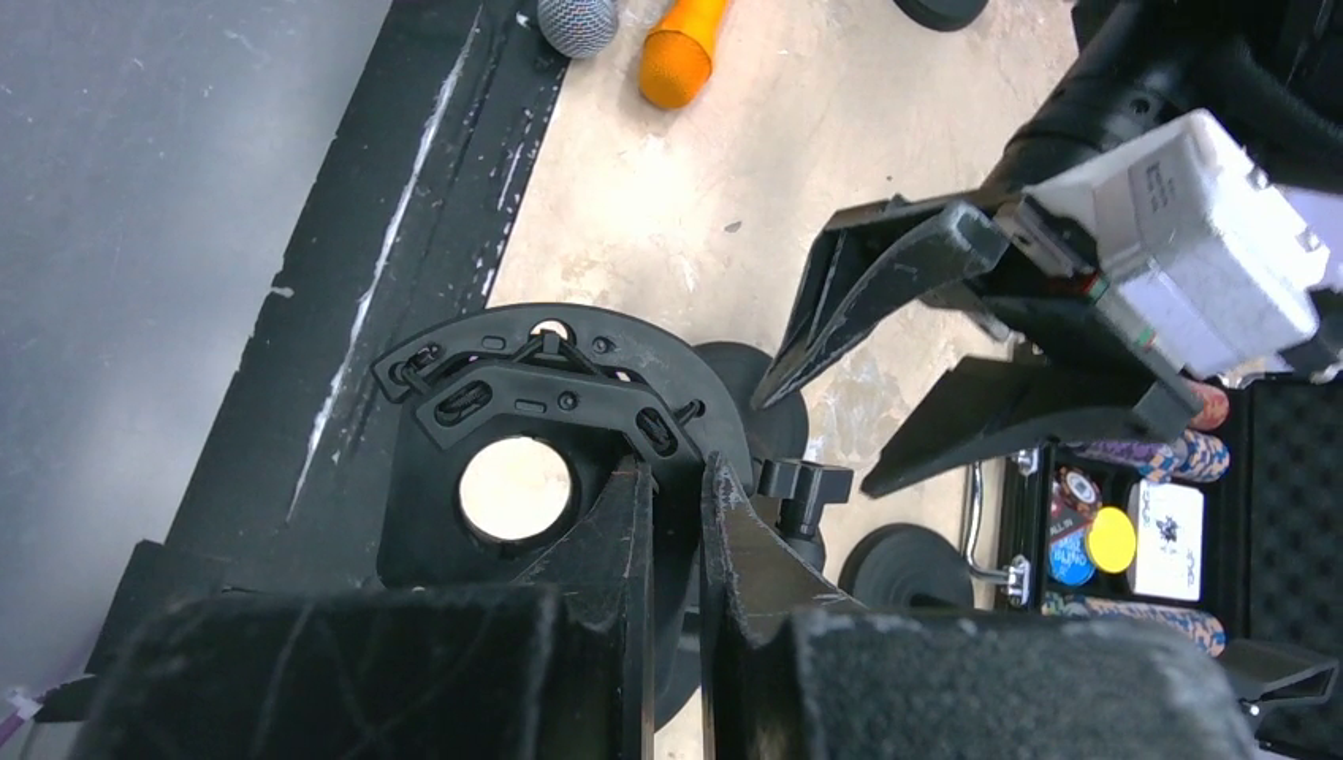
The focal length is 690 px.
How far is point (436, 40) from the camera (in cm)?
42.5
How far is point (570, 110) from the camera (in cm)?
45.6
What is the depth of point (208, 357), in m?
0.367
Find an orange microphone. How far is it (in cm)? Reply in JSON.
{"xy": [678, 46], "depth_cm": 43.6}
